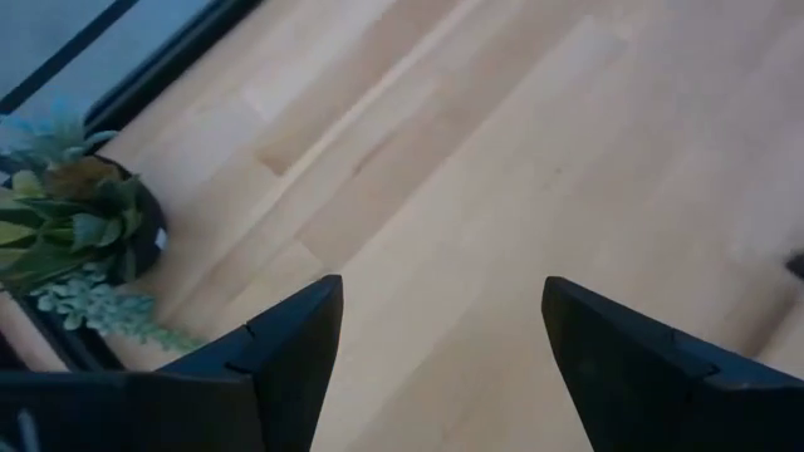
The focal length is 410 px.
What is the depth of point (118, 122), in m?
0.362
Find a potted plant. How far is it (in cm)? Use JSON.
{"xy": [82, 219], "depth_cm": 23.7}
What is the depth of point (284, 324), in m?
0.076
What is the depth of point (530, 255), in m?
0.314
